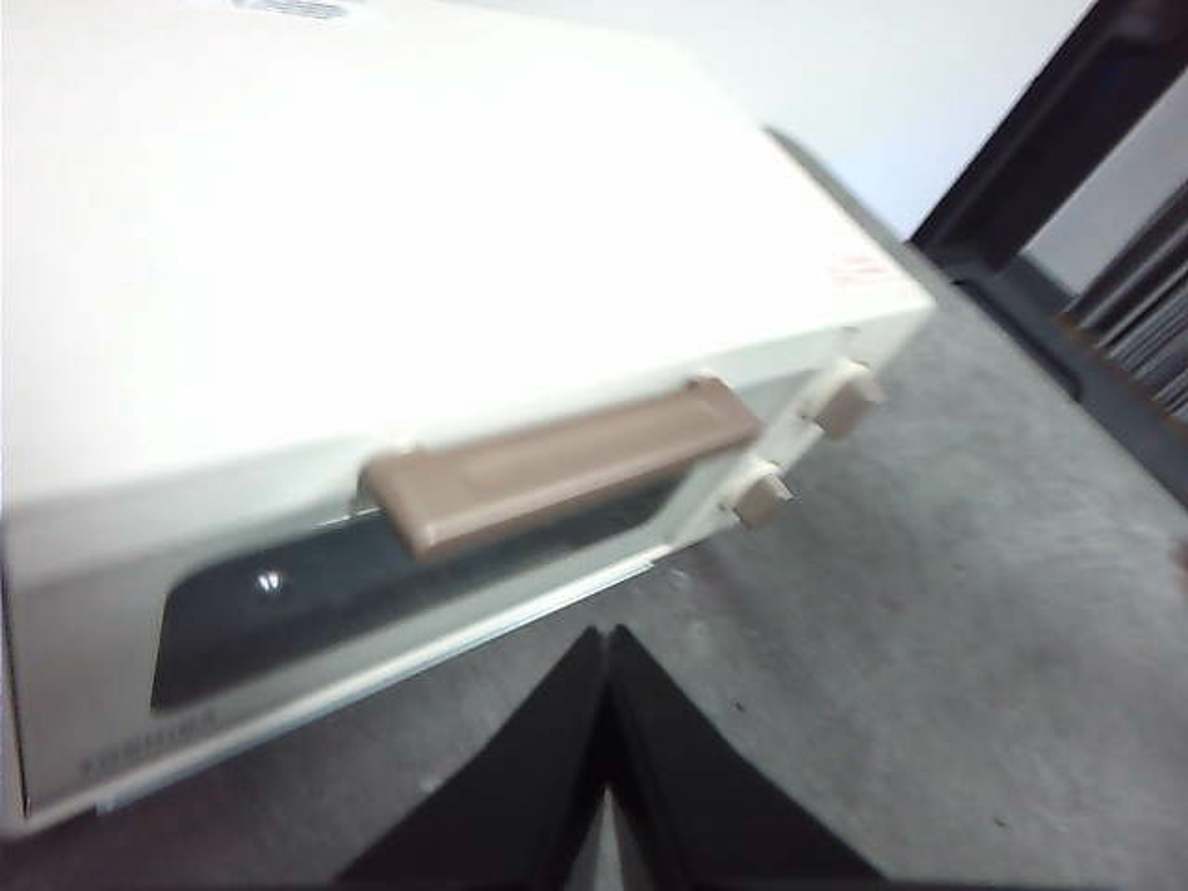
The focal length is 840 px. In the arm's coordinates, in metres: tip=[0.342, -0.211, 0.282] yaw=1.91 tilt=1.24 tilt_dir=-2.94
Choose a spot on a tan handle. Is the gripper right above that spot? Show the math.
Tan handle: at (476, 492)
Where the gripper would land: (512, 803)
Offset right in the image: about -0.015 m
Offset up in the image: about 0.078 m
Image right, in the arm's axes = (cos(yaw), sin(yaw)) = (cos(1.91), sin(1.91)) = (-0.333, 0.943)
Image up, in the arm's axes = (-sin(yaw), cos(yaw)) = (-0.943, -0.333)
Move = offset right * image right + offset up * image up = -0.015 * (-0.333, 0.943) + 0.078 * (-0.943, -0.333) = (-0.069, -0.040) m
Goal = tip + move = (0.342, -0.211) + (-0.069, -0.040) = (0.273, -0.251) m
Length of the move = sqrt((-0.069)^2 + (-0.040)^2) = 0.080 m
Lined up (within 0.02 m)? 0.080 >= 0.02, so no
